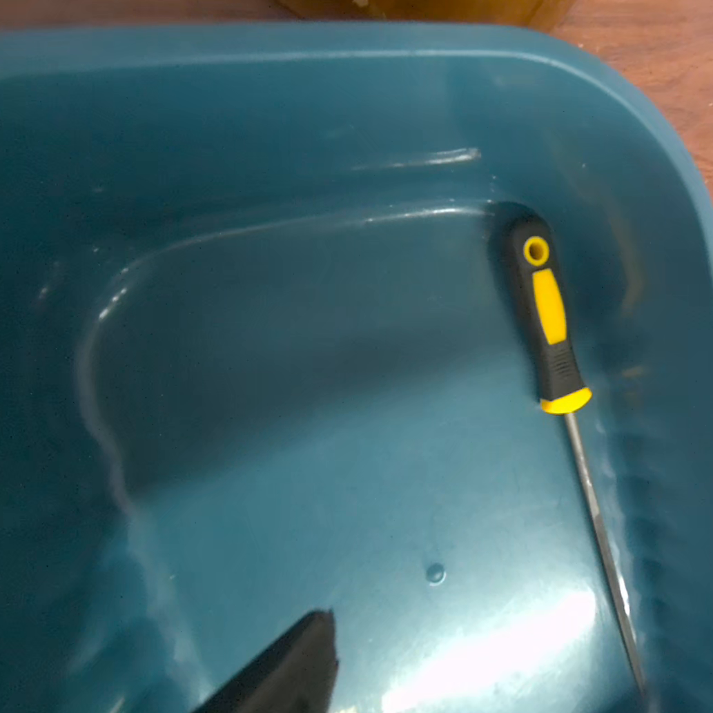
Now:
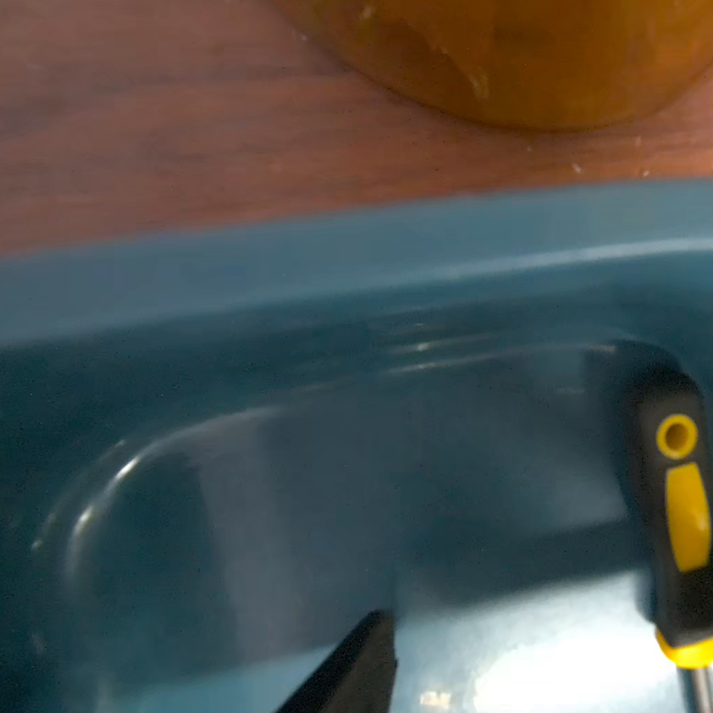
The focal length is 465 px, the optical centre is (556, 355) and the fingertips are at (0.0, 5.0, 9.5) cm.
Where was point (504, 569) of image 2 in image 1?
[427, 357]
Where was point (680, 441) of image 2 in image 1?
[539, 254]
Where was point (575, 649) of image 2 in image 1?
[481, 411]
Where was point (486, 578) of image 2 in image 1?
[415, 364]
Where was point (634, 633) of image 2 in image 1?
[522, 403]
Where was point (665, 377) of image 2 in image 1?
[527, 217]
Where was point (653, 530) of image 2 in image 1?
[528, 319]
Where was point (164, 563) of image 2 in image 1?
[163, 355]
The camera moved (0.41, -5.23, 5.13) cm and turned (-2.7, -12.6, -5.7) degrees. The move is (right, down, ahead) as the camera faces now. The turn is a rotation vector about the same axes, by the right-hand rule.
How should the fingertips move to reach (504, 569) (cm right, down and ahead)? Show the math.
Match in image 1: (427, 357)
Lens distortion: small
Corrected for the turn = (427, 357) rotated by (2.7, 12.6, 5.7) degrees = (534, 328)
Disparity in y = 328 - 569 = -241 px
Pixels from centre = 328 - 355 = -27 px
Depth = (focal length * move down - pixels from centre * move ahead) / disparity = (465 * (-5.23) - (-27) * 5.13) / (-241) = (-2431.95 - (-138.51)) / (-241) = -2293.44 / (-241) = 9.5 cm
Right of the camera ~ -1.1 cm
Down from the camera ~ 4.1 cm
Offset = (right, down, depth) - fingertips = (-1.1, 4.1, 9.5) - (0.0, 5.0, 9.5) = (-1.1, -0.9, 0.0) cm
Would the fingertips close on that exact spot? yes
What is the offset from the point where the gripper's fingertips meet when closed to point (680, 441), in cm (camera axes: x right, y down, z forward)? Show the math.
Match in image 1: (539, 254)
Lens distortion: small, but non-square pixels can throw off triangulation
Depth by eye ~ 9.3 cm
Right of the camera = (x - centre x) * depth / focal length = (680 - 556) * 9.3 / 465 = 2.5 cm
Down from the camera = (y - centre y) * depth / focal length = (441 - 355) * 9.3 / 465 = 1.7 cm
Offset = (right, down, depth) - fingertips = (2.5, 1.7, 9.3) - (0.0, 5.0, 9.5) = (2.5, -3.3, -0.2) cm
Would the fingertips close on that exact spot? no
